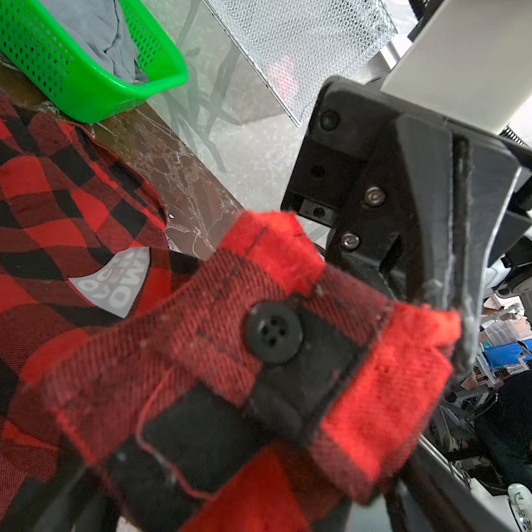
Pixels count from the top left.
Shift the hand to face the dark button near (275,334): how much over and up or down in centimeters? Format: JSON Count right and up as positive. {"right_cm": 0.5, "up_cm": 4.7}
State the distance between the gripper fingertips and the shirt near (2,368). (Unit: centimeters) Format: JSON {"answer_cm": 17.7}
